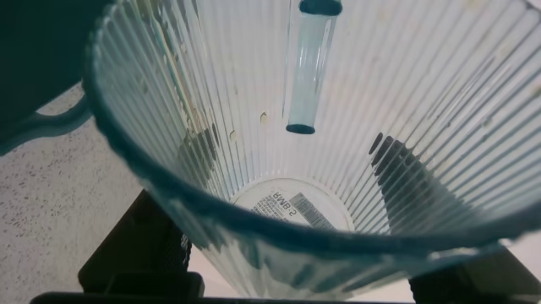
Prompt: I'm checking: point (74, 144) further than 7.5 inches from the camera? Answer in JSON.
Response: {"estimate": true}

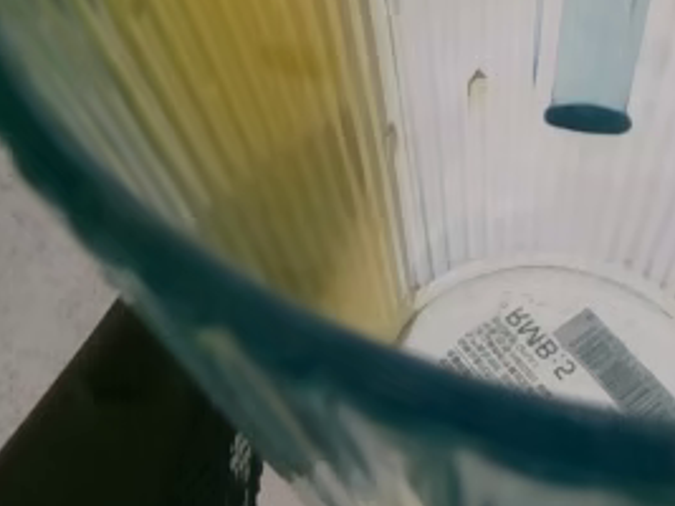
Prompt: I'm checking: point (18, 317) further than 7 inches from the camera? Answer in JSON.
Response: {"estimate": true}

